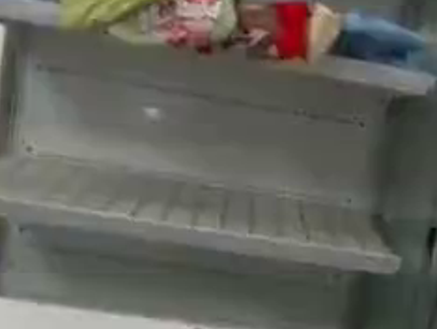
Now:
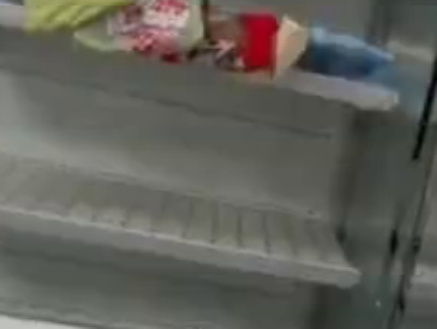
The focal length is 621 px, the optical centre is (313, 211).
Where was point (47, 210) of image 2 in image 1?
[89, 205]
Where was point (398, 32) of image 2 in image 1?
[433, 15]
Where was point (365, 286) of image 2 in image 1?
[405, 273]
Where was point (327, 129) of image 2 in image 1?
[363, 117]
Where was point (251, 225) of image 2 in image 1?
[288, 215]
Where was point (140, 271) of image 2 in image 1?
[180, 264]
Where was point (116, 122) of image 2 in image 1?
[152, 117]
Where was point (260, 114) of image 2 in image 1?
[294, 104]
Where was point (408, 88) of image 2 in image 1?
out of view
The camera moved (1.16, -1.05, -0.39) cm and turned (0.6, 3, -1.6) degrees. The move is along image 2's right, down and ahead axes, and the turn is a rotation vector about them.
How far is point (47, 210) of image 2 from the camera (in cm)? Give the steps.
Match in image 1: (89, 205)
Lens distortion: small
Corrected for the turn = (89, 205) rotated by (-0.6, -3, 1.6) degrees = (52, 205)
Shift in x = 52 - 47 = 5 px, too small to triangulate
Depth by eye ≈ 118.9 cm
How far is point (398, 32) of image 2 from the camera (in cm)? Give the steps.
Match in image 1: (433, 15)
Lens distortion: small
Corrected for the turn = (433, 15) rotated by (-0.6, -3, 1.6) degrees = (405, 27)
Shift in x = 405 - 398 = 7 px, too small to triangulate
Depth by eye ≈ 130.8 cm
